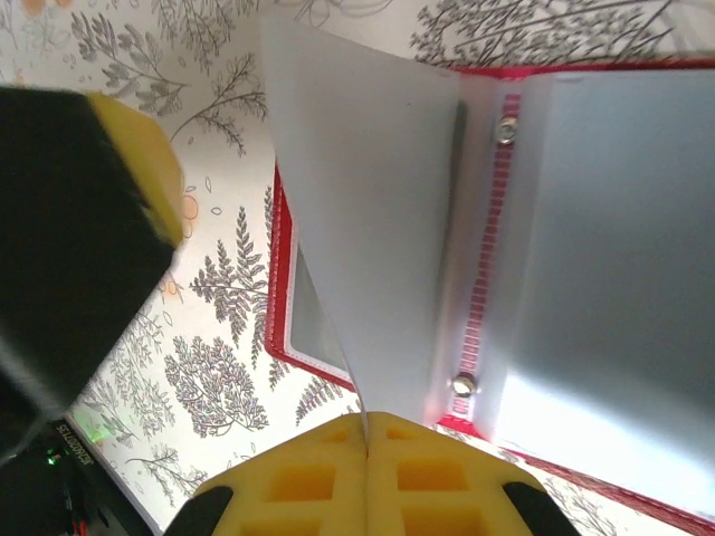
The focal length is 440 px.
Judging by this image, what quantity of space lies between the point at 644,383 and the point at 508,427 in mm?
37

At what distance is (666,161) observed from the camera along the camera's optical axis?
96 mm

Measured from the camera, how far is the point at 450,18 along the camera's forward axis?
0.397 ft

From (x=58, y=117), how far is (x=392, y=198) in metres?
0.071

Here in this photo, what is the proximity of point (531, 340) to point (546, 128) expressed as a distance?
0.055 meters

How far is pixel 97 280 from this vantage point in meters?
0.081

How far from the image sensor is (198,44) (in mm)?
181

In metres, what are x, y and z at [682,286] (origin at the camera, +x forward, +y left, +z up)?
(0.097, -0.072, -0.004)

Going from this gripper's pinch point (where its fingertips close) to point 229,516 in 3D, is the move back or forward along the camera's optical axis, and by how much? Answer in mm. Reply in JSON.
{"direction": "back", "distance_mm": 36}

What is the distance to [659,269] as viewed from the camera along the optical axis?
0.099 metres

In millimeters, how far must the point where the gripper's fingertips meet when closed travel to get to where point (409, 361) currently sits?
34

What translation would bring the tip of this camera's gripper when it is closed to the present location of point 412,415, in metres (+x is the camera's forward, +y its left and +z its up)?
(0.034, -0.014, -0.008)

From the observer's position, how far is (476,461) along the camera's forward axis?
0.069m

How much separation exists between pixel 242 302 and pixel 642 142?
15.1cm

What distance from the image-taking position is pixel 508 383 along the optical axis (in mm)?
122

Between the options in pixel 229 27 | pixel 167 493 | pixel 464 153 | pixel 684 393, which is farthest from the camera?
pixel 167 493

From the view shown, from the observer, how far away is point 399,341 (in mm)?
119

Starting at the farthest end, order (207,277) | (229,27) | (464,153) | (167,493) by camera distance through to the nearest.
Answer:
(167,493), (207,277), (229,27), (464,153)

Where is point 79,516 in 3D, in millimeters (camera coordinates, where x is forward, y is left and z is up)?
(289, 188, -167)

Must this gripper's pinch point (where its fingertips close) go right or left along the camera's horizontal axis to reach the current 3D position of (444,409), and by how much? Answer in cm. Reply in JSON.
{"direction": "right", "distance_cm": 2.4}

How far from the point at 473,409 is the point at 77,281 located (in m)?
0.107

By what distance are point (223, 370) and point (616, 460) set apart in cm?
15.7

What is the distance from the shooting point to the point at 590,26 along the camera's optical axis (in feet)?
0.336

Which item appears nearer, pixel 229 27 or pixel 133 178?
pixel 133 178

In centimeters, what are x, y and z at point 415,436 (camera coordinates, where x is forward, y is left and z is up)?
(7.9, -1.0, -3.0)

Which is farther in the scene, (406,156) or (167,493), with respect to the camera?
(167,493)

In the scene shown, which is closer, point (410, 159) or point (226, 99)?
point (410, 159)
